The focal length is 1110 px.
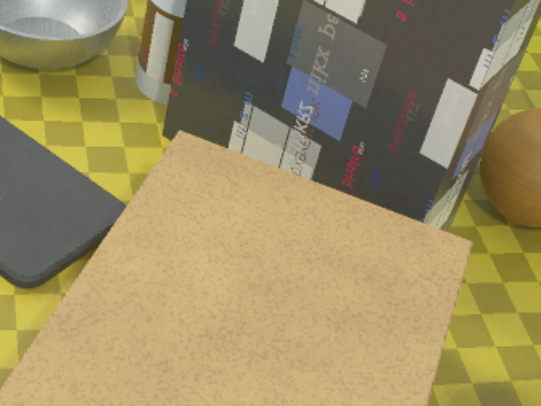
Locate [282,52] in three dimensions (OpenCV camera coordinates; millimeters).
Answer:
(6, -74, 547)

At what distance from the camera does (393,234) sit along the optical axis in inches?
19.57

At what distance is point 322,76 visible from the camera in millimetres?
540

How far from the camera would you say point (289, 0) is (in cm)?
52.9

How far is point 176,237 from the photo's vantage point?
0.468 meters

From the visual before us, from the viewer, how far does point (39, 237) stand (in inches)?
21.27

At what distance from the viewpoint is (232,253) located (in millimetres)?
468

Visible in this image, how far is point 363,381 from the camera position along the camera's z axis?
1.418 ft

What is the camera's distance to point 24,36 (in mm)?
604

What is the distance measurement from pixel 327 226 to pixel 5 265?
15.4cm

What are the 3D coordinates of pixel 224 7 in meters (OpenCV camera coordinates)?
(-0.023, -0.098, 0.554)

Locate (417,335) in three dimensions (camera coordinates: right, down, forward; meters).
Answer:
(0.060, 0.054, 0.455)

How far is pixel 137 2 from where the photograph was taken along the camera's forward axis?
28.37 inches
